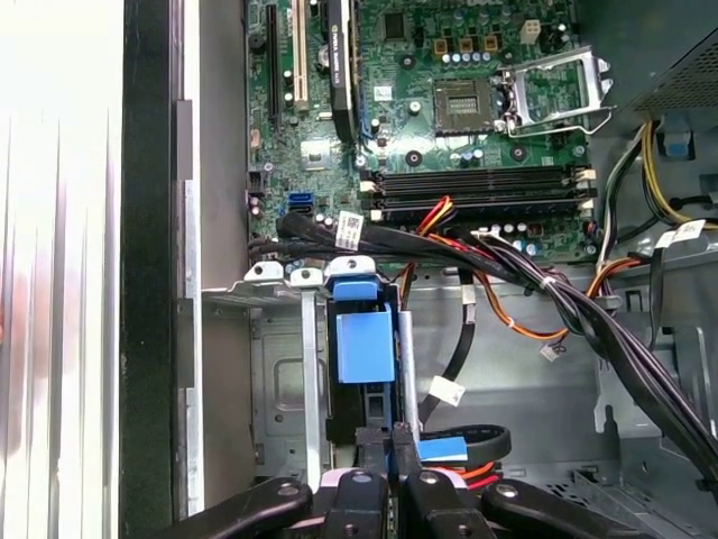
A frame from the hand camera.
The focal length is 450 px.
camera proximity the blue tag at pixel (443, 450) vs the spot at pixel (512, 62) = The blue tag at pixel (443, 450)
dist the disk at pixel (365, 343) to the blue tag at pixel (443, 450) = 4.7 centimeters
nearest pick (the spot at pixel (128, 493), the spot at pixel (46, 20)) = The spot at pixel (128, 493)
the spot at pixel (55, 417) camera depth = 32.5 centimeters
the disk at pixel (365, 343) depth from viewpoint = 16.8 centimeters
